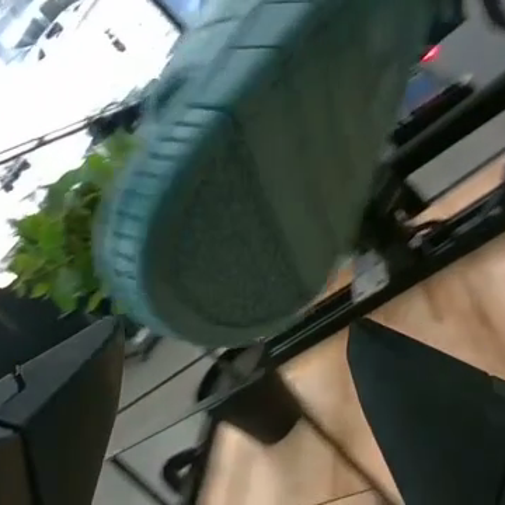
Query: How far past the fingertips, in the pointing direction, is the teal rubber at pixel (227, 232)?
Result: 0.8 in
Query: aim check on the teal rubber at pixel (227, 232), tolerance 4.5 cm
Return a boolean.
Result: true
